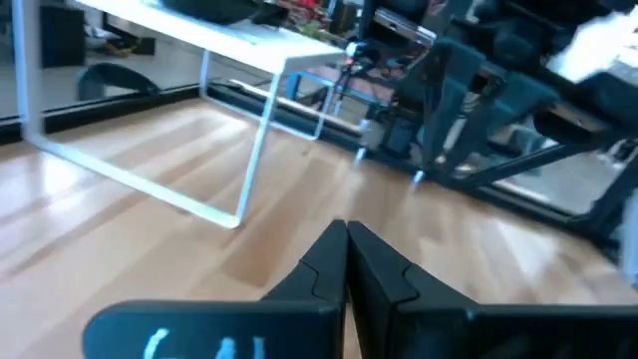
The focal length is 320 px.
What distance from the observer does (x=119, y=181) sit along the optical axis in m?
0.301

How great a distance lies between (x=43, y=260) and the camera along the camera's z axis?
0.675ft

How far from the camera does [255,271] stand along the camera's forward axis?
0.255 m

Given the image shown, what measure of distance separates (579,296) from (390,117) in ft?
1.164

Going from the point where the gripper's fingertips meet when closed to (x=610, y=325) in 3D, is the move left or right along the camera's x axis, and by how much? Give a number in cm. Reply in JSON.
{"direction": "right", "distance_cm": 2.2}

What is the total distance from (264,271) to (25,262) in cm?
15.3

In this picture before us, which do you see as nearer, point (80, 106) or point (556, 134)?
point (556, 134)

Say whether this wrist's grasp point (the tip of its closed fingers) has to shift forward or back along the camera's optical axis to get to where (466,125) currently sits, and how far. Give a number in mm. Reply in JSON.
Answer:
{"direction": "forward", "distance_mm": 94}

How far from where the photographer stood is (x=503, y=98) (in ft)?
0.657

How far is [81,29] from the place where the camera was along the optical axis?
9.513 ft

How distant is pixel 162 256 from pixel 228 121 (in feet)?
1.069

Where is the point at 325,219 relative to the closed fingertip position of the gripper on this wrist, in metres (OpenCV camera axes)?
(-0.005, 0.022, 0.245)

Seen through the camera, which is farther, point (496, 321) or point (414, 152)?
point (414, 152)

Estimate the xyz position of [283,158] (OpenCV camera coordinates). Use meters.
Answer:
(-0.054, -0.034, 0.463)

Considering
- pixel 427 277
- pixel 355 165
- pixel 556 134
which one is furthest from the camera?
pixel 355 165

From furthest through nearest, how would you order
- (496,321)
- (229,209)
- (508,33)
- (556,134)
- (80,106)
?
1. (80,106)
2. (229,209)
3. (556,134)
4. (508,33)
5. (496,321)

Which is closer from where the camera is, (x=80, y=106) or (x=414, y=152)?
(x=80, y=106)

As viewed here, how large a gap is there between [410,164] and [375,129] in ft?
0.295

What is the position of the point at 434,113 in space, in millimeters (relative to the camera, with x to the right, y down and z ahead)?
(73, -44, 207)

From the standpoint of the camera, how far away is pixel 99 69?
43.9 cm

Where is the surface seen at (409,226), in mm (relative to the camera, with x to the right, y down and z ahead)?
(109, 55, 398)

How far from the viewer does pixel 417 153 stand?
1.896 ft

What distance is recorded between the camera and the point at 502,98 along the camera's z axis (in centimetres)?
20.0

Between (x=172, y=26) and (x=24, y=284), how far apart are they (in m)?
0.193

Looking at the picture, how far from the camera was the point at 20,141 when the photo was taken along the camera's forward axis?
12.07 inches

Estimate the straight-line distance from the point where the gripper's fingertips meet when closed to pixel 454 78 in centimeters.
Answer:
14.4

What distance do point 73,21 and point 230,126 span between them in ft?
10.982
